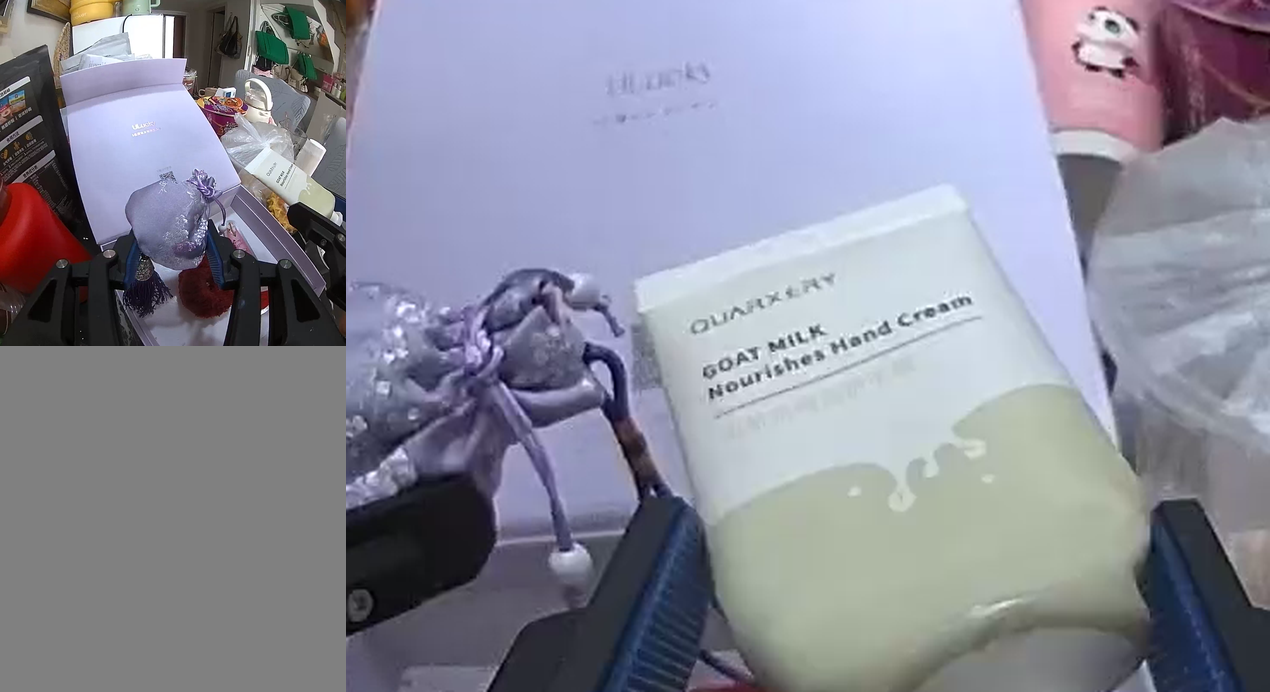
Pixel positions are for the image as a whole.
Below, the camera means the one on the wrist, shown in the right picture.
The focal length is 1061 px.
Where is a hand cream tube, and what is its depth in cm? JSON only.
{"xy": [888, 444], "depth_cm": 12.1}
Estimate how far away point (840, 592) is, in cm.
10.6
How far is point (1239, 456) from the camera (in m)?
0.229
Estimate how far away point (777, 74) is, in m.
0.312
